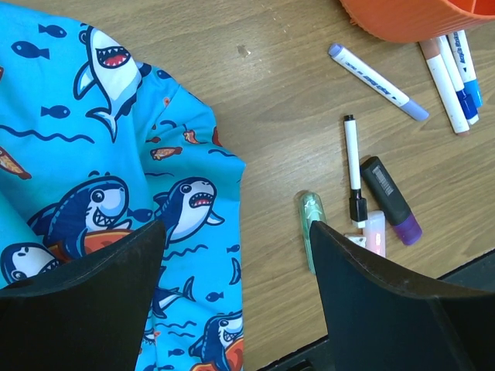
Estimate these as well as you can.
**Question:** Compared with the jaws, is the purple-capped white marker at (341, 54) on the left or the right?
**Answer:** right

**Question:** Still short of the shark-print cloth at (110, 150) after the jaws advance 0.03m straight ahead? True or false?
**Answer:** true

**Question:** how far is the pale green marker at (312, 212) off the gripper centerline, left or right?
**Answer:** right: 0.065m

